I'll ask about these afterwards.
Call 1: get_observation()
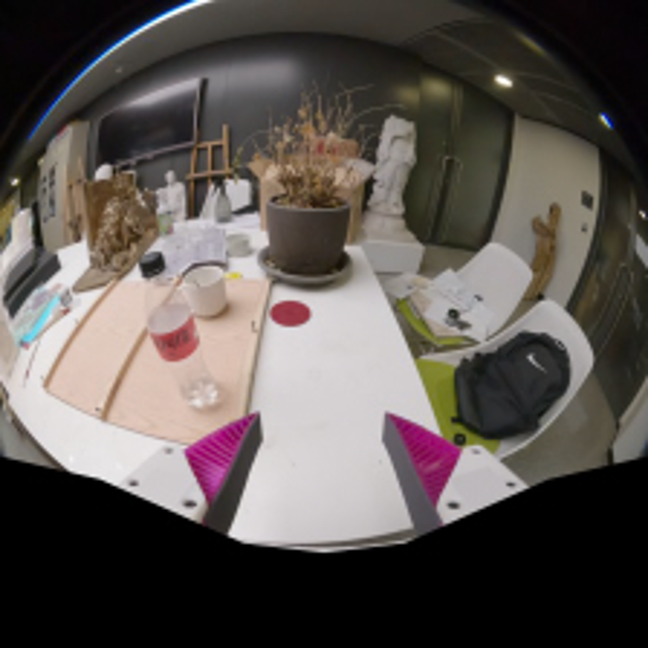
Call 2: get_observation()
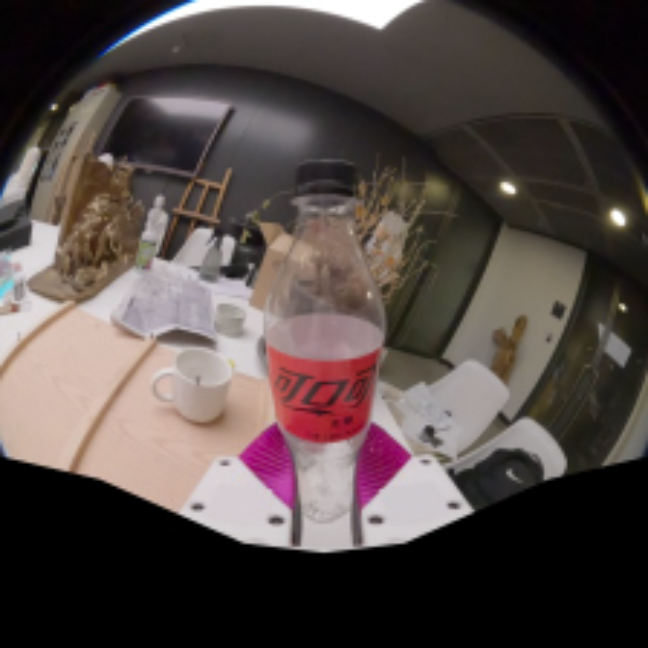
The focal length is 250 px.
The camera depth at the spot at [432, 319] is 3489 millimetres.
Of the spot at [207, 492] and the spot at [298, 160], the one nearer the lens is the spot at [207, 492].
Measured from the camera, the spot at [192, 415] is 306 millimetres away.
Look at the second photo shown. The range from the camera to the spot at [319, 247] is 82 millimetres.
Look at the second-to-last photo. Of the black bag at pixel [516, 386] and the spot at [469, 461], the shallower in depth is the spot at [469, 461].
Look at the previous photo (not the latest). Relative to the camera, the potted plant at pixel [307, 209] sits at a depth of 531 millimetres.
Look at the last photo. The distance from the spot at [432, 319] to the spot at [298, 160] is 2765 millimetres.
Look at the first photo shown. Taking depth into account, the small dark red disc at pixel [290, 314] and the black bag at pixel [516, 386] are 699 millimetres apart.
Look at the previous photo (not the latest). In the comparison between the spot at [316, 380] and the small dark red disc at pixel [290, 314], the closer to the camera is the spot at [316, 380].
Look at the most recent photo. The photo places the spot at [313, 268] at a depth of 82 millimetres.
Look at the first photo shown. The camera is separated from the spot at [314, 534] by 226 millimetres.
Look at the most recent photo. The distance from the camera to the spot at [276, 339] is 89 millimetres.
